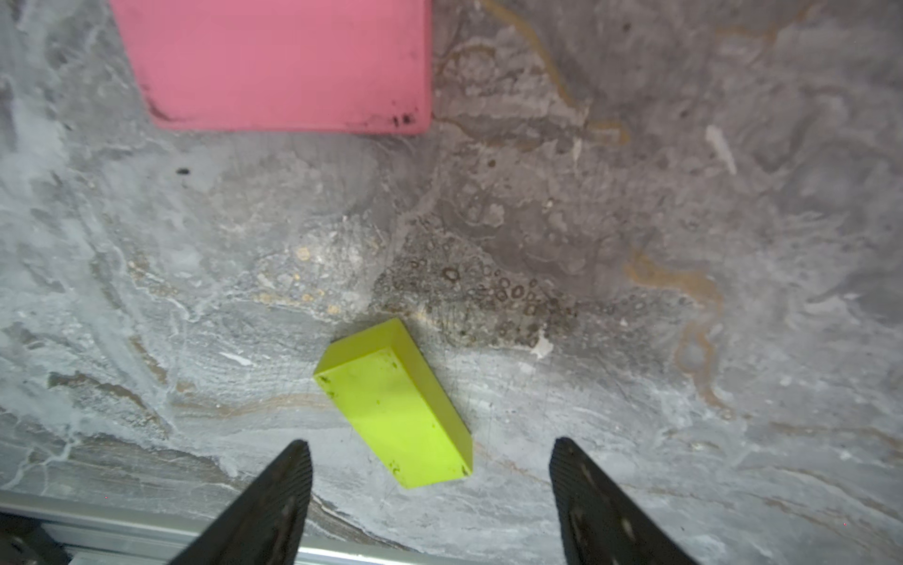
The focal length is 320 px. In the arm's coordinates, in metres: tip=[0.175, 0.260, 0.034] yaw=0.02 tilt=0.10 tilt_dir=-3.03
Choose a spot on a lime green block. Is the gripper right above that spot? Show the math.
Lime green block: at (374, 375)
Spot straight below the gripper: (439, 426)
Gap right in the image ≈ -0.021 m
Gap up in the image ≈ 0.019 m
Image right, in the arm's axes = (cos(yaw), sin(yaw)) = (cos(0.02), sin(0.02)) = (1.000, 0.020)
Image up, in the arm's axes = (-sin(yaw), cos(yaw)) = (-0.020, 1.000)
Move = gap right * image right + gap up * image up = -0.021 * (1.000, 0.020) + 0.019 * (-0.020, 1.000) = (-0.021, 0.019) m
New position = tip + move = (0.175, 0.260) + (-0.021, 0.019) = (0.154, 0.279) m
Length of the move = sqrt((-0.021)^2 + 0.019^2) = 0.028 m
Lined up (within 0.02 m)? 0.028 >= 0.02, so no
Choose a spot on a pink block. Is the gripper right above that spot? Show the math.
Pink block: at (324, 65)
Spot straight below the gripper: (439, 426)
Gap right in the image ≈ -0.023 m
Gap up in the image ≈ 0.094 m
Image right, in the arm's axes = (cos(yaw), sin(yaw)) = (cos(0.02), sin(0.02)) = (1.000, 0.020)
Image up, in the arm's axes = (-sin(yaw), cos(yaw)) = (-0.020, 1.000)
Move = gap right * image right + gap up * image up = -0.023 * (1.000, 0.020) + 0.094 * (-0.020, 1.000) = (-0.025, 0.094) m
New position = tip + move = (0.175, 0.260) + (-0.025, 0.094) = (0.150, 0.354) m
Length of the move = sqrt((-0.025)^2 + 0.094^2) = 0.097 m
Lined up (within 0.02 m)? 0.097 >= 0.02, so no
